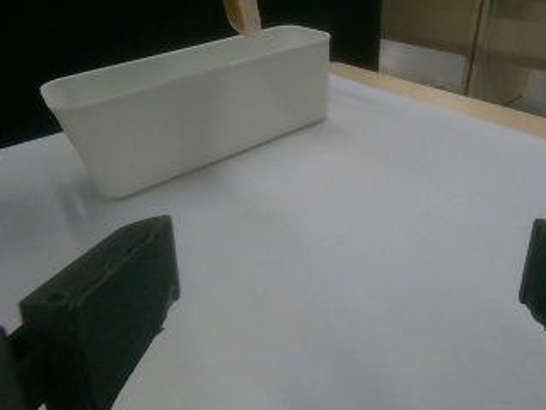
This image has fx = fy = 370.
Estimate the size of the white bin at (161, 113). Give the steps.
Actual span ≈ 25.8 cm
Edges: (72, 141), (326, 81)
Apparent span = √((326 - 72)² + (141 - 81)²) = 261 px
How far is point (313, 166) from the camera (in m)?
0.372
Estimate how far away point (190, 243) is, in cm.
29.4
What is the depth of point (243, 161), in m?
0.389
